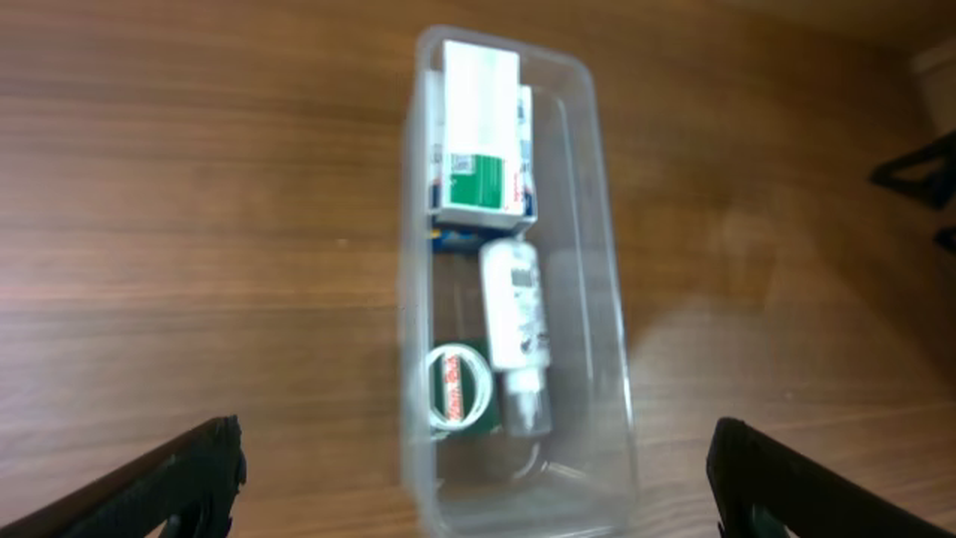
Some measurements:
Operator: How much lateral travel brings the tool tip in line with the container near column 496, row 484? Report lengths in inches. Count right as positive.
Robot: +0.5
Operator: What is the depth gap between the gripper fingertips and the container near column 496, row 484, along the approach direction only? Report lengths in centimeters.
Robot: 17.9
